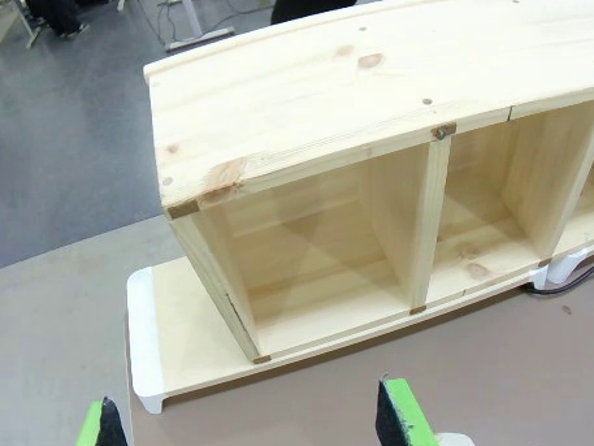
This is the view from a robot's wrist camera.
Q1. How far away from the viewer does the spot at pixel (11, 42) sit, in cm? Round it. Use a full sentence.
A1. Relative to the camera, the spot at pixel (11, 42) sits at a depth of 380 centimetres.

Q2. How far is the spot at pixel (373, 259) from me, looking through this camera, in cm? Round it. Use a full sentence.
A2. The spot at pixel (373, 259) appears at a camera distance of 58 centimetres.

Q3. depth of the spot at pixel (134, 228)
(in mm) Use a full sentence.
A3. The spot at pixel (134, 228) sits 1925 millimetres from the camera.

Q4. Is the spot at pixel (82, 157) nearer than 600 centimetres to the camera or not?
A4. Yes.

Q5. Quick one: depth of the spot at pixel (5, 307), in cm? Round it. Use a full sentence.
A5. The distance from the camera to the spot at pixel (5, 307) is 176 centimetres.

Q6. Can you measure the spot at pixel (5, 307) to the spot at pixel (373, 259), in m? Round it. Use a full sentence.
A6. From the spot at pixel (5, 307) to the spot at pixel (373, 259) it is 1.83 metres.

